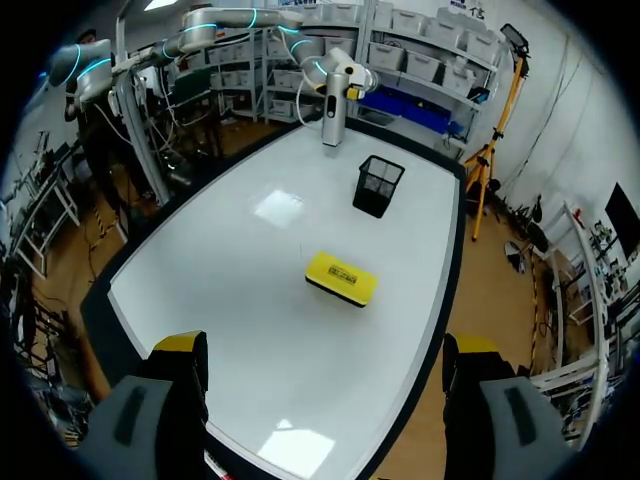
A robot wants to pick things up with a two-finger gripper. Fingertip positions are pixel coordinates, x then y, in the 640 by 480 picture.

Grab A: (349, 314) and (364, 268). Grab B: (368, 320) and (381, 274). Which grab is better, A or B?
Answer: A

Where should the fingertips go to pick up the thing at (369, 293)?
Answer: [[322, 300], [348, 262]]

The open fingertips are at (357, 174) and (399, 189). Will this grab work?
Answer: Yes

